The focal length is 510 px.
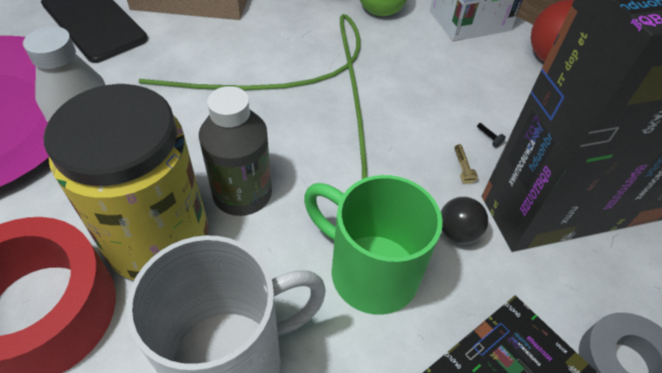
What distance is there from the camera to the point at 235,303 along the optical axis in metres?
0.364

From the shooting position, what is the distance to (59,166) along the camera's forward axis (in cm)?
29.6

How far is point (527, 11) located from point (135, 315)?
1.870 meters

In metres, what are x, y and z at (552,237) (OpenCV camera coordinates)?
(0.185, 0.043, 0.428)

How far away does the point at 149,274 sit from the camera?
28.7 cm

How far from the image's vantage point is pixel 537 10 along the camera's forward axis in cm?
182.6

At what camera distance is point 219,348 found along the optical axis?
36.4cm

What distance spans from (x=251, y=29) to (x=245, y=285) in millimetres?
374

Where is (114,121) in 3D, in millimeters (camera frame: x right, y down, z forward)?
(-137, -41, 316)

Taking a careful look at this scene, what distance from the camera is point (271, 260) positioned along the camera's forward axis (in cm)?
41.5

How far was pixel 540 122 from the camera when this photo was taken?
36.1cm

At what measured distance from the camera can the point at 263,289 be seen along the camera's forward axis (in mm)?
308

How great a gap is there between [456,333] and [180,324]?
204mm

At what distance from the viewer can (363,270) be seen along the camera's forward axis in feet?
1.128

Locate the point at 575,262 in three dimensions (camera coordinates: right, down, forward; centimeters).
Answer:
(20.4, 6.3, 42.8)

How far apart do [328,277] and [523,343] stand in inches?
5.95
